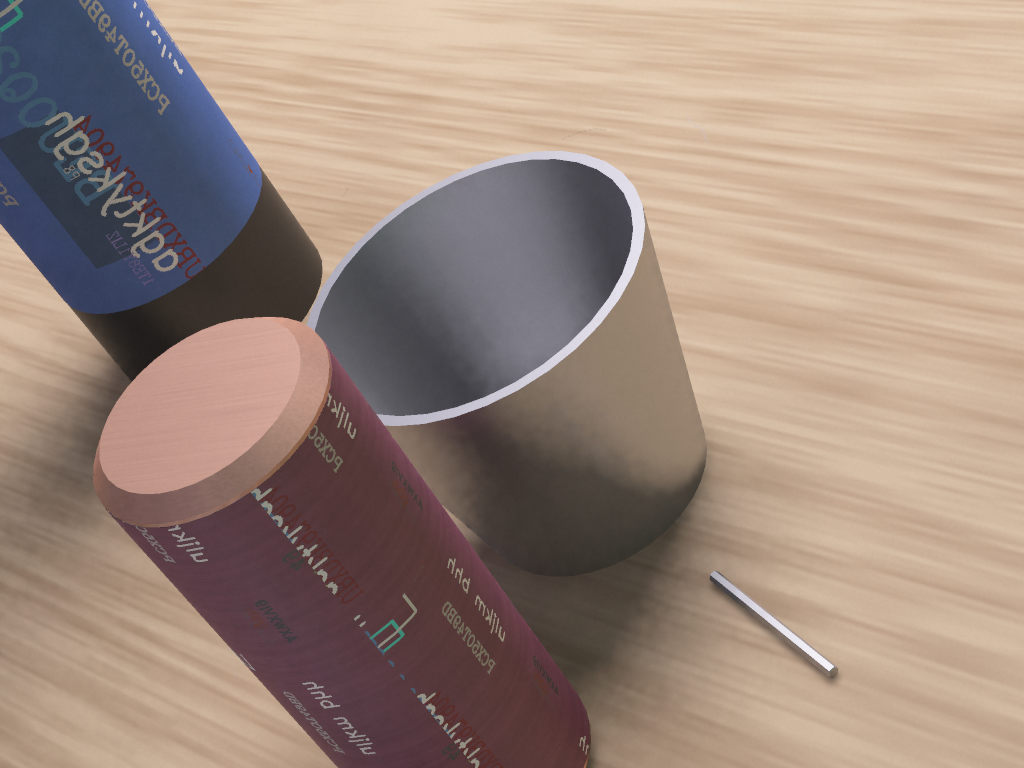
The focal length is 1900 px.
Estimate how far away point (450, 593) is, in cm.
39.1
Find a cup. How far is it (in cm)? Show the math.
Pixel: (497, 317)
Edge pixels: (422, 191), (671, 524)
Span in the image = √((671 − 422)² + (524 − 191)²) = 416 px
Physical span ≈ 10.7 cm
Depth = focal length × physical span / span in the image = 1900 × 10.7 / 416 = 48.9 cm
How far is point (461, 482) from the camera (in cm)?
45.0
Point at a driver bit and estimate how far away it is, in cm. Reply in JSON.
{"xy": [774, 624], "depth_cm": 44.1}
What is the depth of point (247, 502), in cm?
35.1
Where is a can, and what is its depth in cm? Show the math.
Pixel: (328, 558)
Edge pixels: (239, 657), (444, 509)
Span in the image = √((444 − 239)² + (657 − 509)²) = 253 px
Physical span ≈ 5.1 cm
Depth = focal length × physical span / span in the image = 1900 × 5.1 / 253 = 38.3 cm
